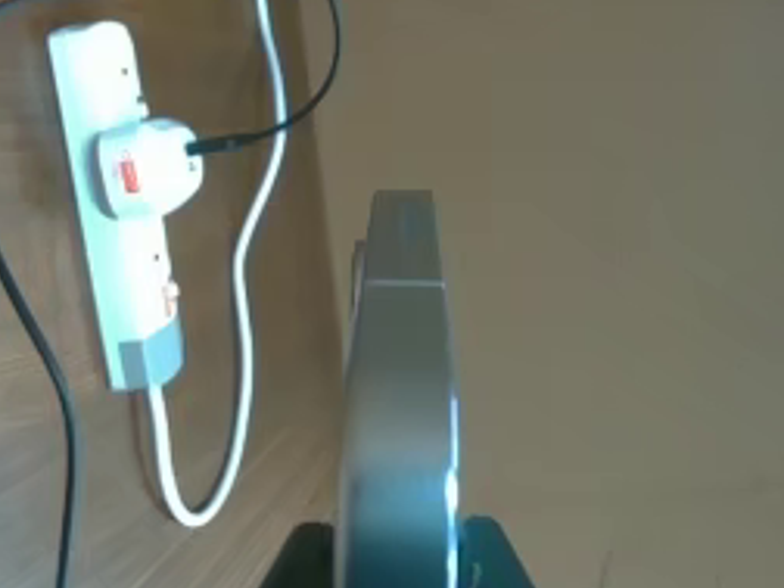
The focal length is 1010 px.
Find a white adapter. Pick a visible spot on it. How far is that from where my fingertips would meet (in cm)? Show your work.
Where the fingertips would meet: pixel (384, 573), depth ≈ 9.5 cm
White adapter: pixel (132, 166), depth ≈ 51.7 cm
Ahead = object depth - fingertip depth = 51.7 - 9.5 = 42.2 cm
Right of the fingertips ≈ -13.3 cm
Down from the fingertips ≈ -6.0 cm
Distance = √(ahead² + right² + down²) = √(42.2² + (-13.3)² + (-6.0)²) = 44.7 cm
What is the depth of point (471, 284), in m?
0.938
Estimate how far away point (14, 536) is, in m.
0.463
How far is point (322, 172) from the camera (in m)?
0.955
